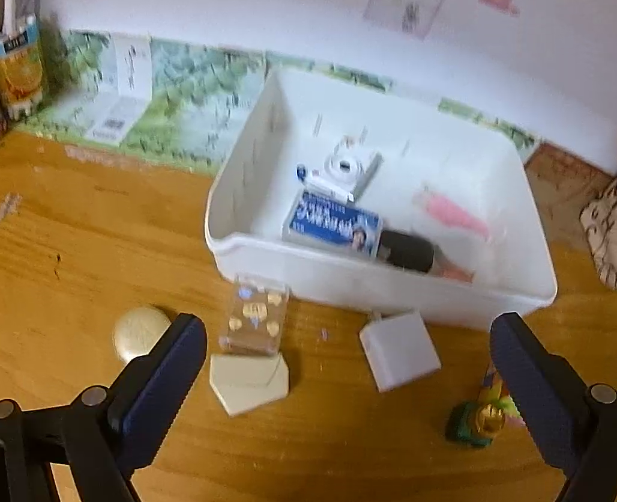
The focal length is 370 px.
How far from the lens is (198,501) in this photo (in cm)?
22.3

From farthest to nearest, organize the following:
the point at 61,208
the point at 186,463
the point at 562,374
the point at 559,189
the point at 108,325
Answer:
the point at 559,189 → the point at 61,208 → the point at 108,325 → the point at 186,463 → the point at 562,374

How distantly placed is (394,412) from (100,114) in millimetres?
489

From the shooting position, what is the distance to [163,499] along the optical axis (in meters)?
0.217

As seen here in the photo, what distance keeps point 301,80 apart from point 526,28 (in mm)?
267

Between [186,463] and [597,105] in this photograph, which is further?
[597,105]

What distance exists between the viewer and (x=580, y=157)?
0.409 meters

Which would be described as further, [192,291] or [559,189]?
[559,189]

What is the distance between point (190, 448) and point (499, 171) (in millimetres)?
450

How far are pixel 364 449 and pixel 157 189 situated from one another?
0.321 metres

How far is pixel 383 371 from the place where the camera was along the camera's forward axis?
0.282 meters

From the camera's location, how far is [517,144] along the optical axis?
41.3 cm

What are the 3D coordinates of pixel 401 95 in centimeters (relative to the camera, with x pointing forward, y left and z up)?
(39.6, -10.7, 18.1)

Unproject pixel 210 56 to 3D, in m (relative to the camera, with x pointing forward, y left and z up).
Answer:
(0.381, 0.120, 0.224)

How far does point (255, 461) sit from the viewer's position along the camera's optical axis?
0.249 meters

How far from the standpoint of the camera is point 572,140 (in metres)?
0.390

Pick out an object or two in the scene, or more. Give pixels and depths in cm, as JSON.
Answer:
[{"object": "wooden desk", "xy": [44, 270], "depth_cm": 29.2}]

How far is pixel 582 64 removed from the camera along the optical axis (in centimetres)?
30.1
